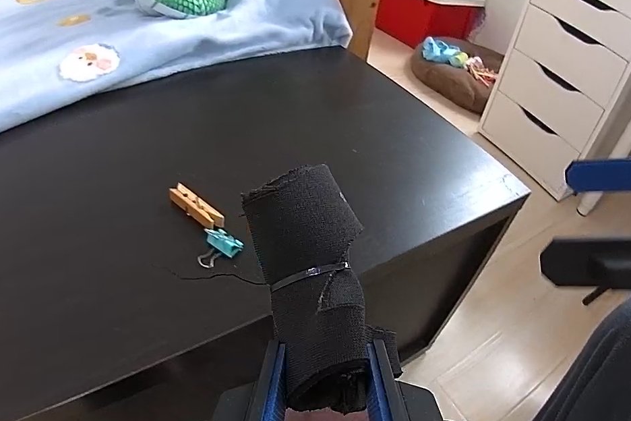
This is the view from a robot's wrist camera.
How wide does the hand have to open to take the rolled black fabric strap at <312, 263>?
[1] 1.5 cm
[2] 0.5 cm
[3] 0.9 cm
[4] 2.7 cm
[4] 2.7 cm
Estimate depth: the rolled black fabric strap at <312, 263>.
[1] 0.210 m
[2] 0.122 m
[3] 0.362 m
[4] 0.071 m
[2] 0.122 m
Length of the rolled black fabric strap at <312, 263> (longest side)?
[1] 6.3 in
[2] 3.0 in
[2] 3.0 in
